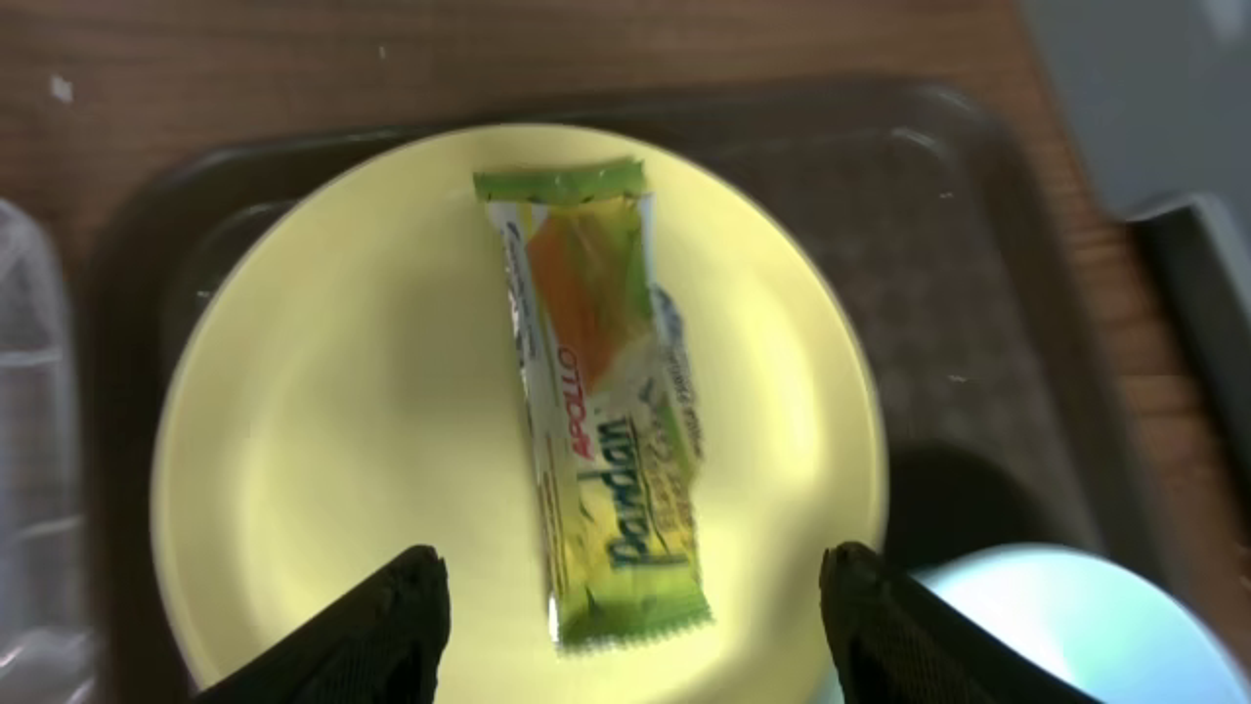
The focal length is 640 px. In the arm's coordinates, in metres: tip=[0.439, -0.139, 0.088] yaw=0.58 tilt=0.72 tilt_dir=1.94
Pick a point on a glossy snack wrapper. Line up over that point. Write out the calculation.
Glossy snack wrapper: at (597, 323)
Where the gripper would land: (574, 550)
Offset right in the picture: about 0.004 m
Offset up in the picture: about 0.062 m
Picture right, in the arm's axes = (cos(yaw), sin(yaw)) = (cos(0.58), sin(0.58)) = (0.836, 0.548)
Picture up, in the arm's axes = (-sin(yaw), cos(yaw)) = (-0.548, 0.836)
Move = offset right * picture right + offset up * picture up = 0.004 * (0.836, 0.548) + 0.062 * (-0.548, 0.836) = (-0.031, 0.054) m
Target = tip + move = (0.439, -0.139) + (-0.031, 0.054) = (0.408, -0.085) m
Length of the move = sqrt((-0.031)^2 + 0.054^2) = 0.062 m
Lined up already (within 0.02 m)? 0.062 >= 0.02, so no
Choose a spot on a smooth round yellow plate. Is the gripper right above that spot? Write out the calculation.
Smooth round yellow plate: at (345, 450)
Where the gripper would land: (574, 550)
Offset right in the picture: about -0.062 m
Offset up in the picture: about 0.025 m
Picture right, in the arm's axes = (cos(yaw), sin(yaw)) = (cos(0.58), sin(0.58)) = (0.836, 0.548)
Picture up, in the arm's axes = (-sin(yaw), cos(yaw)) = (-0.548, 0.836)
Move = offset right * picture right + offset up * picture up = -0.062 * (0.836, 0.548) + 0.025 * (-0.548, 0.836) = (-0.066, -0.013) m
Target = tip + move = (0.439, -0.139) + (-0.066, -0.013) = (0.373, -0.152) m
Length of the move = sqrt((-0.066)^2 + (-0.013)^2) = 0.067 m
Lined up (within 0.02 m)? 0.067 >= 0.02, so no
